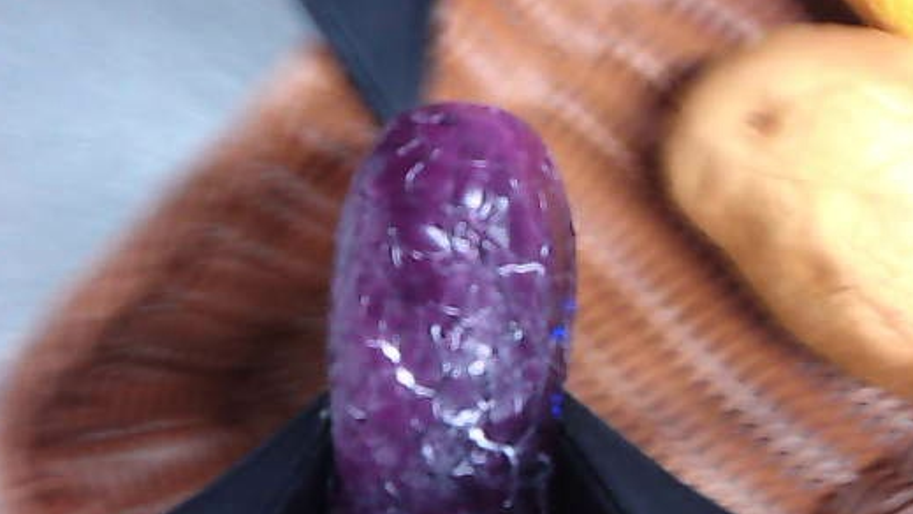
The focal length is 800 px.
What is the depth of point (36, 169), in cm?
27.6
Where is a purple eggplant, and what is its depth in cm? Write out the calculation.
Pixel: (454, 259)
Endpoints: (331, 383), (557, 399)
Span in pixels = sqrt((557 - 331)^2 + (399 - 383)^2) = 227 px
True span: about 3.0 cm
Depth = focal length * true span / span in pixels = 800 * 3.0 / 227 = 10.6 cm
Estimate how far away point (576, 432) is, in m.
0.111
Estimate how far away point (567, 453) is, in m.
0.108
